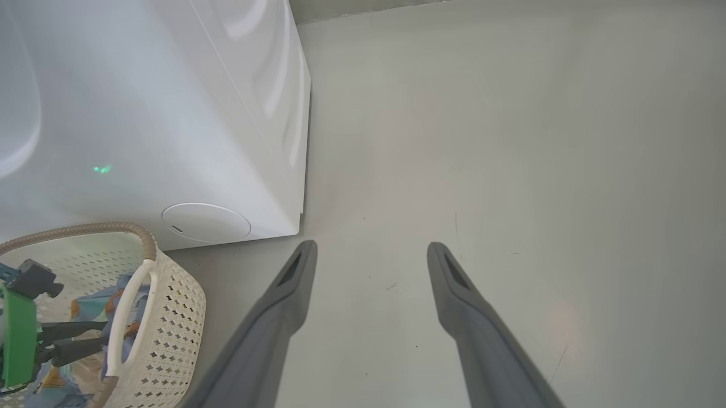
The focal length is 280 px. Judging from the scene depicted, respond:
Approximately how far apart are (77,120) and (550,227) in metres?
0.523

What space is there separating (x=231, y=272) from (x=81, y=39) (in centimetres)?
31.5

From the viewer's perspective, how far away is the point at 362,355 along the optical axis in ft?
1.070

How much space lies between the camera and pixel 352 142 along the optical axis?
0.522 meters

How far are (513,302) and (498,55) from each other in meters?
0.544

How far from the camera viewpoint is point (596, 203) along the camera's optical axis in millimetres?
387

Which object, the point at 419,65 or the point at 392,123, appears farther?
the point at 419,65

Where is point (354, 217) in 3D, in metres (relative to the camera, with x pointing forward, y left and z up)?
(0.431, 0.010, -0.020)

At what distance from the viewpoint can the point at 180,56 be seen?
0.608ft

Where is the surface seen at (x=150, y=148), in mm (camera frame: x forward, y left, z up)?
(251, 191, 51)

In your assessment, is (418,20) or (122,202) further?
(418,20)

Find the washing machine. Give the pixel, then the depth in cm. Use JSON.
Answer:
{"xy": [141, 113], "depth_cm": 21.8}

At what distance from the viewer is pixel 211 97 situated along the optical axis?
215mm

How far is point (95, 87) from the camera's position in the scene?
7.73 inches

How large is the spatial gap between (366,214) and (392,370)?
8.21 inches

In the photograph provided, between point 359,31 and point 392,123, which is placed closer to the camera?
point 392,123

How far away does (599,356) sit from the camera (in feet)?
0.950

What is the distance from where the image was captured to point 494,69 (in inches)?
23.18
